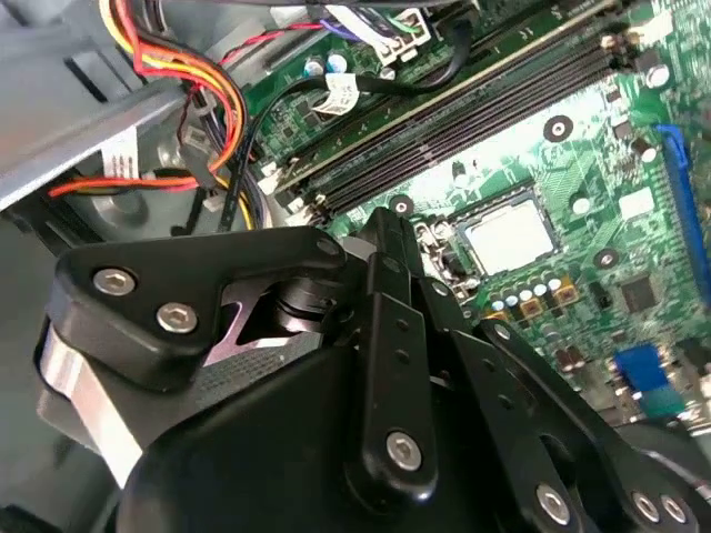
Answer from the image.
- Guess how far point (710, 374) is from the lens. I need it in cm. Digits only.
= 22.2
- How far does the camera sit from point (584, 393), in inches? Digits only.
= 9.7
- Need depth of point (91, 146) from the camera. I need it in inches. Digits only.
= 4.8
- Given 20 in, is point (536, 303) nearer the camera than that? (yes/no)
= yes
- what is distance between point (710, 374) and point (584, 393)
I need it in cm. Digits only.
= 5.9
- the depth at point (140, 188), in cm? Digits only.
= 16.8
